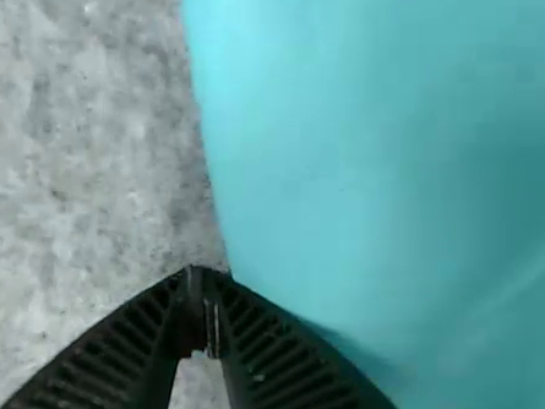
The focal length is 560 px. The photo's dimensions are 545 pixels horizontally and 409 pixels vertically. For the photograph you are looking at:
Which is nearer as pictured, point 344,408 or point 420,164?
point 344,408

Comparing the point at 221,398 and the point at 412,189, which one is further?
the point at 221,398

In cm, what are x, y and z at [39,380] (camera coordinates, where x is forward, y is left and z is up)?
(9.0, 3.9, -2.9)

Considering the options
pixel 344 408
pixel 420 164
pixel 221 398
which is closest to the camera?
pixel 344 408

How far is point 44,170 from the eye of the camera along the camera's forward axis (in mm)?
126

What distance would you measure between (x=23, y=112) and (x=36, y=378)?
0.06 m

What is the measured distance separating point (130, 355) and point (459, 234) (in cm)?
7.1

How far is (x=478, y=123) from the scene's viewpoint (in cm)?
11.4

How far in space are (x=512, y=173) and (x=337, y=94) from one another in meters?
0.04

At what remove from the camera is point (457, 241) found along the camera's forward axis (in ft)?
0.40

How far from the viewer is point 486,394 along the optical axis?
134mm

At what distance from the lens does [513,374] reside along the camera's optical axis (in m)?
0.13

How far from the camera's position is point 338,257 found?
121 millimetres

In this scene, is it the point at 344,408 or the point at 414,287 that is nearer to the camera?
the point at 344,408

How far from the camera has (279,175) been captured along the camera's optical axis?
117 millimetres

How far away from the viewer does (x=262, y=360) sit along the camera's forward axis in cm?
9.9

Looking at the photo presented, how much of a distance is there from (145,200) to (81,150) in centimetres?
1.9

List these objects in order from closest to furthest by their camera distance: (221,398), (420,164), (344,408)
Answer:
1. (344,408)
2. (420,164)
3. (221,398)

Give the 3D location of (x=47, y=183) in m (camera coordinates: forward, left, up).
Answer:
(0.127, 0.053, 0.005)

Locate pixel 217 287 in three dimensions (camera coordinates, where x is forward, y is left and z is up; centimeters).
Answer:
(12.2, 1.2, -1.8)

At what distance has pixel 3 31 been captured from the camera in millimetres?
115
